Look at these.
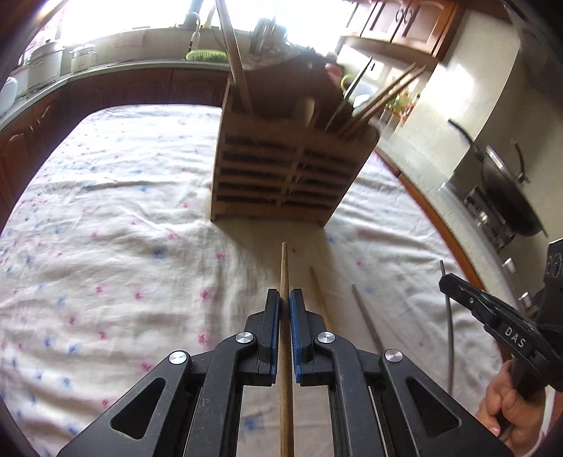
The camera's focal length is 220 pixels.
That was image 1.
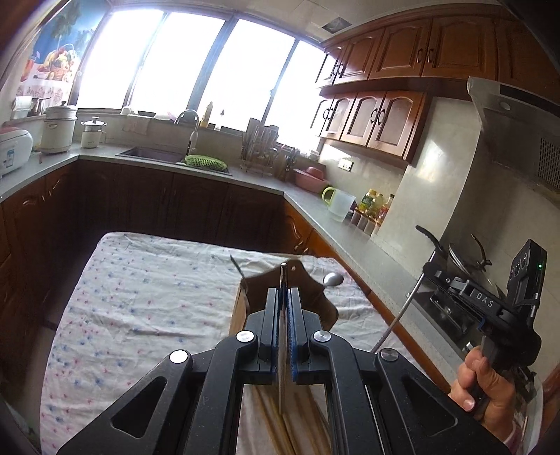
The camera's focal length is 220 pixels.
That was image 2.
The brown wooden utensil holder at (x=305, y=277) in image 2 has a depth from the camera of 0.325 m.
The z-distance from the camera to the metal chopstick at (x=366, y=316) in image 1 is 0.194 m.
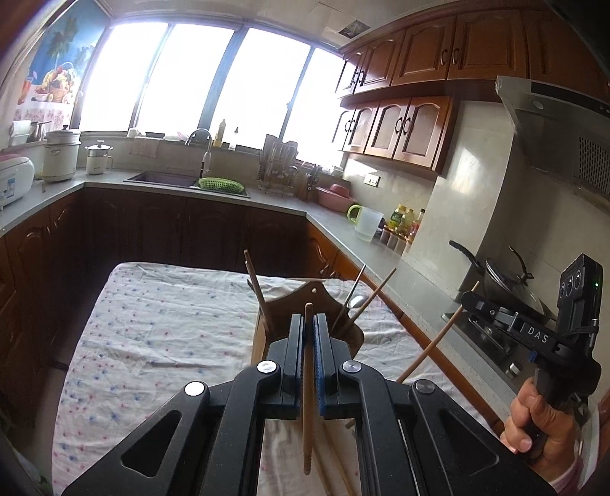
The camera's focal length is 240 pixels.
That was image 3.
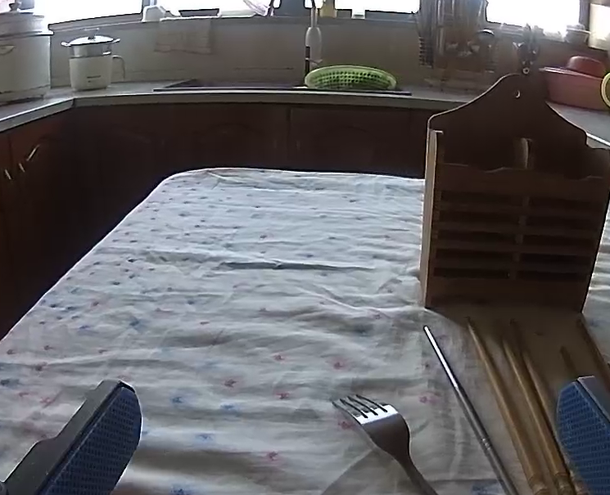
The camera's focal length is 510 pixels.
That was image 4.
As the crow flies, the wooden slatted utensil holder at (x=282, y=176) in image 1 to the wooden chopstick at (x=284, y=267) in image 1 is 0.092 m.
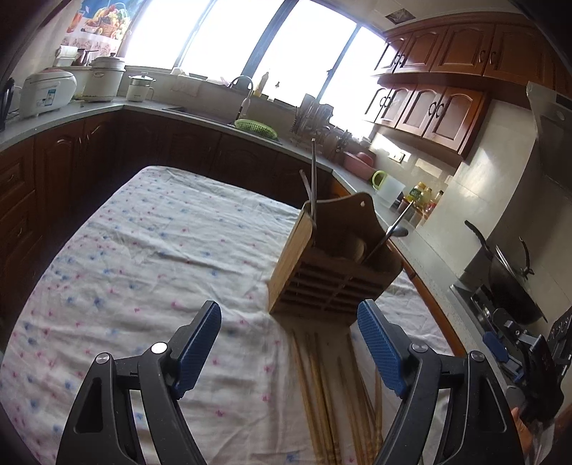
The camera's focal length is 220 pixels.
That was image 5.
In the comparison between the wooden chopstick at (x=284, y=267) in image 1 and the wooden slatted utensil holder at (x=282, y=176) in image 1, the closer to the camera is the wooden chopstick.
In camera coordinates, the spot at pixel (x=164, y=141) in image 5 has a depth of 1.010 m.
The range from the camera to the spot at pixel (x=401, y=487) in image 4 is 0.218 m.
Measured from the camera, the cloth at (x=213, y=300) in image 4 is 0.385 m away.
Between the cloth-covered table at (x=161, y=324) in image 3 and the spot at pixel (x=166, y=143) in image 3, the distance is 1.525 m.
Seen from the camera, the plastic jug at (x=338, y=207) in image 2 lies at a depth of 1.133 m.
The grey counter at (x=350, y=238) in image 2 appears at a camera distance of 0.954 m.
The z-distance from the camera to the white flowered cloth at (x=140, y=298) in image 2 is 0.335 m.
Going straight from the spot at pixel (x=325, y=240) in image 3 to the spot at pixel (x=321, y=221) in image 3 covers 0.156 m.
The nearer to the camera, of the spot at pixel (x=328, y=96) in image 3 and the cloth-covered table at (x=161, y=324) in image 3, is the cloth-covered table at (x=161, y=324) in image 3.
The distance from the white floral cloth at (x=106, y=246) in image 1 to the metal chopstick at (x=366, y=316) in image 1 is 0.257 m.
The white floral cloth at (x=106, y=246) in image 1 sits 0.148 m from the camera.
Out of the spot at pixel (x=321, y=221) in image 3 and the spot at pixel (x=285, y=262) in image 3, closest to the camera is the spot at pixel (x=321, y=221) in image 3.
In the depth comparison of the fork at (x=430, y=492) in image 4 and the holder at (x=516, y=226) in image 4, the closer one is the fork.
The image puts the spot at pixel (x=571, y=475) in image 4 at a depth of 0.210 m.
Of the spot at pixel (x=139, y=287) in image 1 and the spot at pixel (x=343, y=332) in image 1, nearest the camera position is the spot at pixel (x=139, y=287) in image 1.
